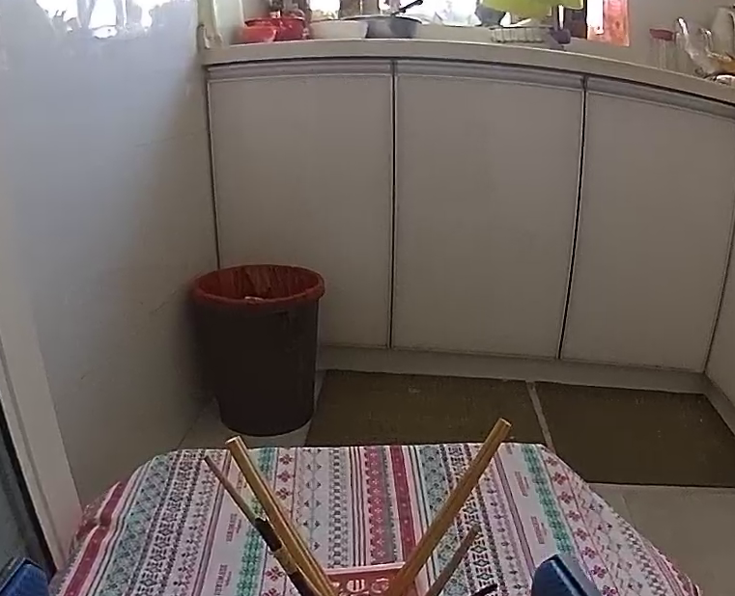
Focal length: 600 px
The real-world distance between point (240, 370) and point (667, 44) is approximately 1550 mm.
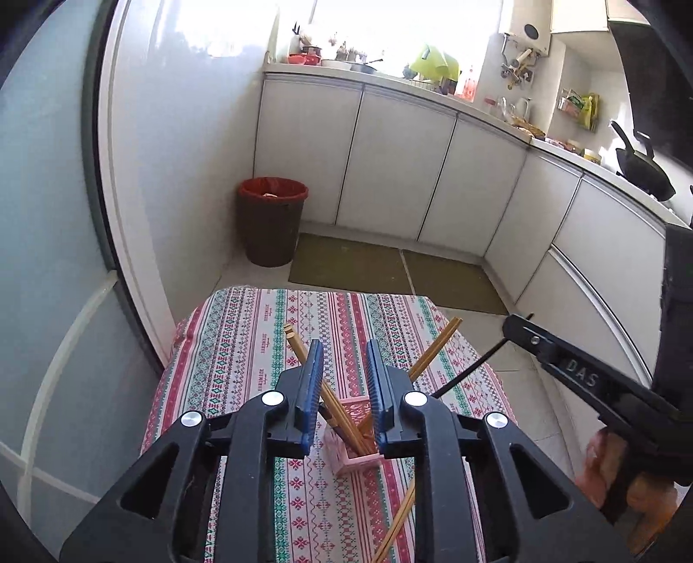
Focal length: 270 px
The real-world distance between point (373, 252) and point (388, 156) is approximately 456 mm.
